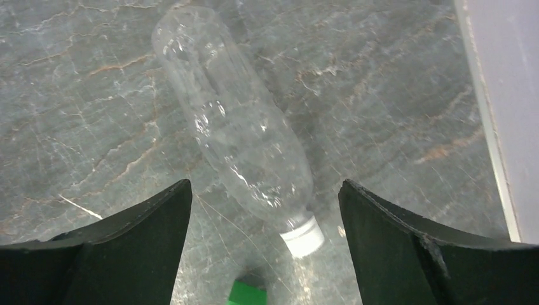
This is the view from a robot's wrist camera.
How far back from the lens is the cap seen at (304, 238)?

0.21 meters

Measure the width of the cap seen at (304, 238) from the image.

0.03 meters

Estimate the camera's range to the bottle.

0.21 meters

